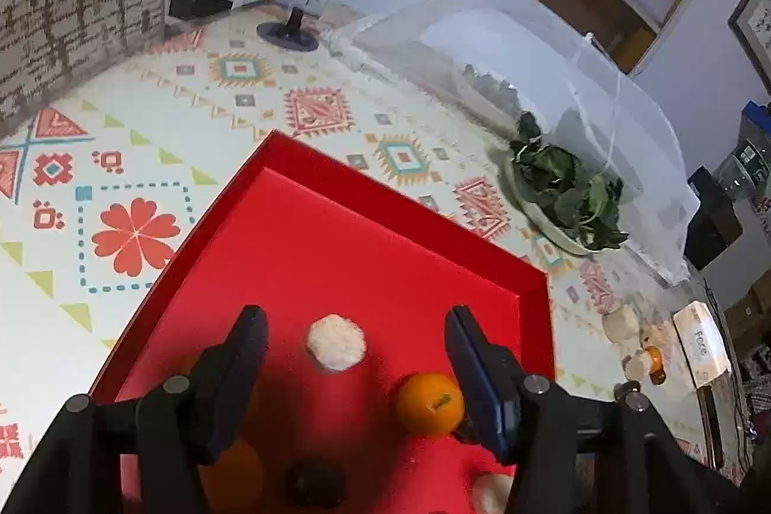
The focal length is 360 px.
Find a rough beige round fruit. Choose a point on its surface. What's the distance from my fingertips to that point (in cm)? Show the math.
Where the fingertips would meet: at (356, 312), depth ~ 13.1 cm
Rough beige round fruit: at (335, 340), depth ~ 17.3 cm
Forward = object depth - fingertip depth = 17.3 - 13.1 = 4.2 cm
Right of the fingertips ~ -1.1 cm
Down from the fingertips ~ 2.6 cm
Straight-line distance = sqrt(forward**2 + right**2 + down**2) = sqrt(4.2**2 + (-1.1)**2 + 2.6**2) = 5.1 cm
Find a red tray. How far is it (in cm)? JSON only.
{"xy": [302, 236], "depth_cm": 22.8}
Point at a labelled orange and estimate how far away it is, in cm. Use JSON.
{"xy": [430, 404], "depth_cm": 15.8}
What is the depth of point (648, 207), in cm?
45.7
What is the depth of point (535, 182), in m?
0.371
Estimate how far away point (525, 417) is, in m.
0.068
